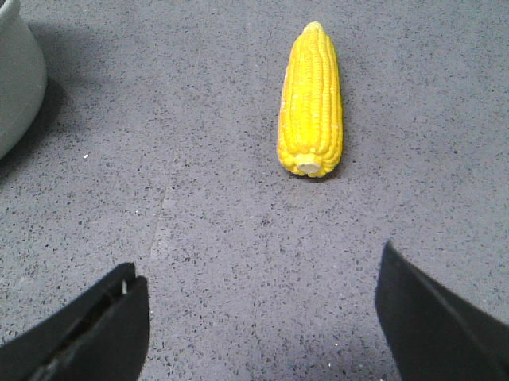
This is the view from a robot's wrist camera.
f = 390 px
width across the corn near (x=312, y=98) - 2 in
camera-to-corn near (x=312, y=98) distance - 12 in
